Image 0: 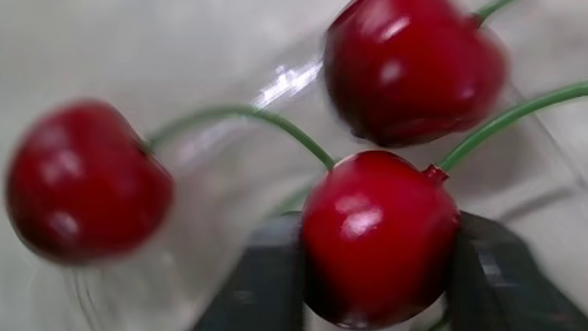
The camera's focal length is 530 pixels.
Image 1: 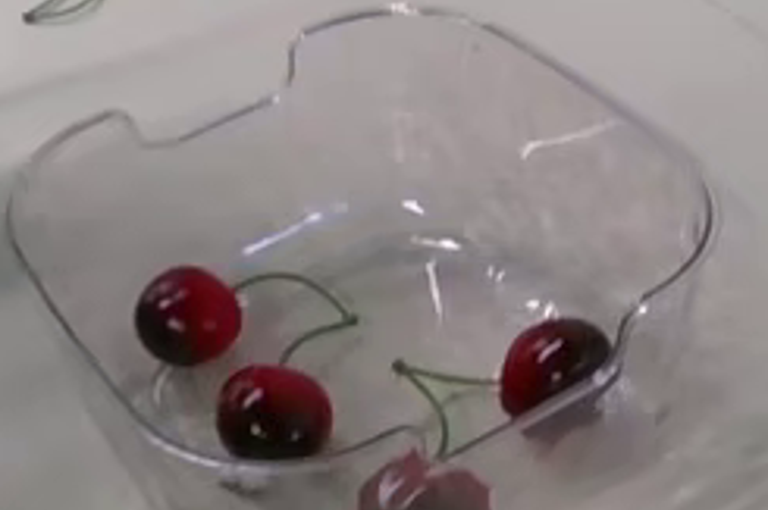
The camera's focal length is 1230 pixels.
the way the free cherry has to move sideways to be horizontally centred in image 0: left.
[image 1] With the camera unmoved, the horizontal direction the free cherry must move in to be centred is right.
